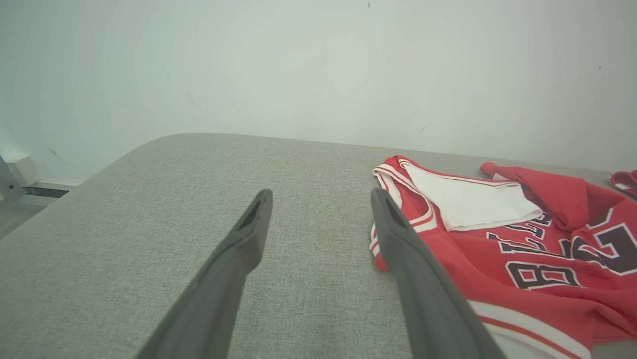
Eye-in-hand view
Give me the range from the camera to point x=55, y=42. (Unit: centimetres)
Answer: The camera sees point x=55, y=42 at a depth of 54 centimetres.
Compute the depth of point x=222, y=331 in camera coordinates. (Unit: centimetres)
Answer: In camera coordinates, point x=222, y=331 has a depth of 6 centimetres.
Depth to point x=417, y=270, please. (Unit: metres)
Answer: The depth of point x=417, y=270 is 0.07 metres.
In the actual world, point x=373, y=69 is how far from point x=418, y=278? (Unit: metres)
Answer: The actual distance between point x=373, y=69 and point x=418, y=278 is close to 0.57 metres.
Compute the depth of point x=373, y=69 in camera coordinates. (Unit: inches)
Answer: The distance between the lens and point x=373, y=69 is 22 inches.
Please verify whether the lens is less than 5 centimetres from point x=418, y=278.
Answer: No
